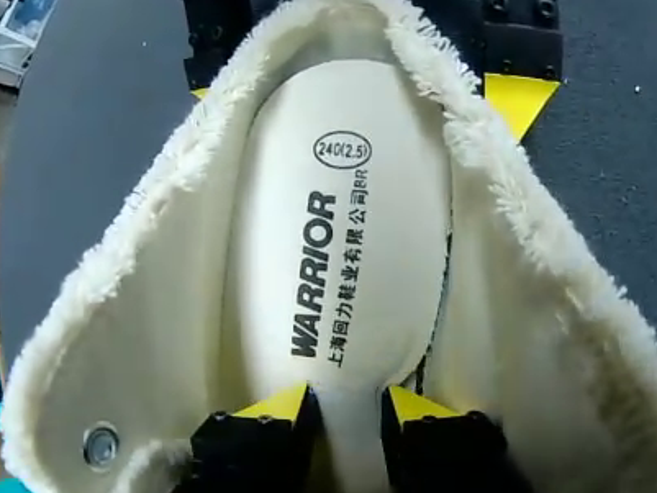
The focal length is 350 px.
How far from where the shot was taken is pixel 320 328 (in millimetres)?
96

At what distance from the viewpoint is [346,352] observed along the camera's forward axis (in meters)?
0.097

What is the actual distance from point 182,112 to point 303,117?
8.6cm

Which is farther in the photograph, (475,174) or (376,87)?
(376,87)

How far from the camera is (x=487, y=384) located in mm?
68

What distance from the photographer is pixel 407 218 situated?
89 mm

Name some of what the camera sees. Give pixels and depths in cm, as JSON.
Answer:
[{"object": "insole", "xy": [346, 251], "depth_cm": 9.3}]

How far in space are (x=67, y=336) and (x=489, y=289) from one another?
0.082 metres

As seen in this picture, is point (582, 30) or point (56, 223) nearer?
point (582, 30)

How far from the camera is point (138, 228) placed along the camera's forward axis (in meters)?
0.063

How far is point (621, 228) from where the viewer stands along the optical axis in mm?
88

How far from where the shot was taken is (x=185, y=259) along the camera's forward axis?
0.253 feet

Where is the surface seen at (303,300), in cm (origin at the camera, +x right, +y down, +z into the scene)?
(-0.7, 1.5, 9.6)

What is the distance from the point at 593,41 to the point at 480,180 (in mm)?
110

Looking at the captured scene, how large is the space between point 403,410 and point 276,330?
43 millimetres

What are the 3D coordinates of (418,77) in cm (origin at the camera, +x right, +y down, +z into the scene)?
(2.0, -3.8, 6.9)

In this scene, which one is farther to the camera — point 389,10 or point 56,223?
point 56,223

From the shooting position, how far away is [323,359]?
0.099 m
